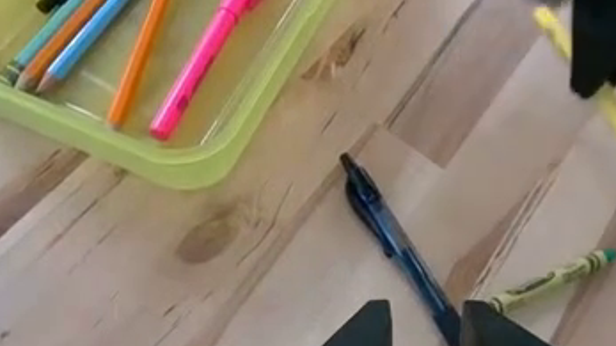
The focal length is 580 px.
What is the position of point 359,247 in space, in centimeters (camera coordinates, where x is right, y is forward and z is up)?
(2.4, 26.4, -3.5)

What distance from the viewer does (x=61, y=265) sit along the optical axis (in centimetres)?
24.7

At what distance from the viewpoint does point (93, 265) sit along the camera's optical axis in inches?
9.79

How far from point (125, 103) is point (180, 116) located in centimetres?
2.5

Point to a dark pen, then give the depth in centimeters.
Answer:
[403,254], 26.1 centimeters

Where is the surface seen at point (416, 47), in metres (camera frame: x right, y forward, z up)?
(0.061, 0.322, 0.069)

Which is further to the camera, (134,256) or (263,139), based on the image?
(263,139)

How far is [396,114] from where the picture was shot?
0.30 m

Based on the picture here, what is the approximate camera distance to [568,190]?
0.954 feet

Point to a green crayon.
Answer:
(554, 277)

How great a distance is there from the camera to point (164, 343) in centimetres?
23.6

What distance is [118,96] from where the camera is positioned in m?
0.28

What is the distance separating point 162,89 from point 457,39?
16.2 centimetres

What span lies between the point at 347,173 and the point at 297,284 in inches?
2.41

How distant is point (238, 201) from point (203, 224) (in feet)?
0.06

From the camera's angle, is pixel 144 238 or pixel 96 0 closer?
pixel 144 238

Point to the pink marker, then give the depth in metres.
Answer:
(217, 32), 0.291 metres

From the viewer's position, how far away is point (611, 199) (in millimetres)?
291

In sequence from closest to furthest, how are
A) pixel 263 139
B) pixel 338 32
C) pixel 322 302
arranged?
pixel 322 302, pixel 263 139, pixel 338 32

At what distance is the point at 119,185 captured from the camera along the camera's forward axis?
0.872 feet
